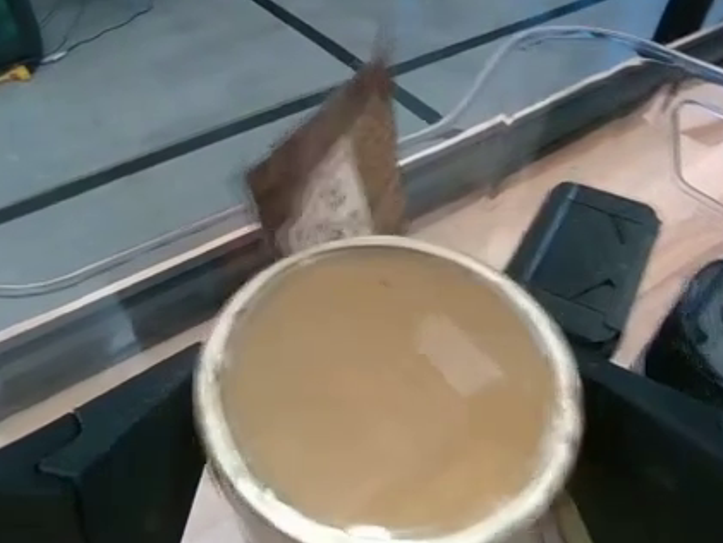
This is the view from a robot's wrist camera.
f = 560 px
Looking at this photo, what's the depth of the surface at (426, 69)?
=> 2221mm.
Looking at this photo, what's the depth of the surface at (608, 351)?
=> 123mm.
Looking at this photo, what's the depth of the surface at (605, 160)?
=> 318mm.
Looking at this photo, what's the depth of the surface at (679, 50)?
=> 382mm.
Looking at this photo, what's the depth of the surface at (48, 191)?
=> 1722mm.
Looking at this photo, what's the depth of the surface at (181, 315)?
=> 235mm.
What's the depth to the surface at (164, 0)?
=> 2731mm.
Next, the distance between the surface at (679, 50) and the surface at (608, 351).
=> 347mm.
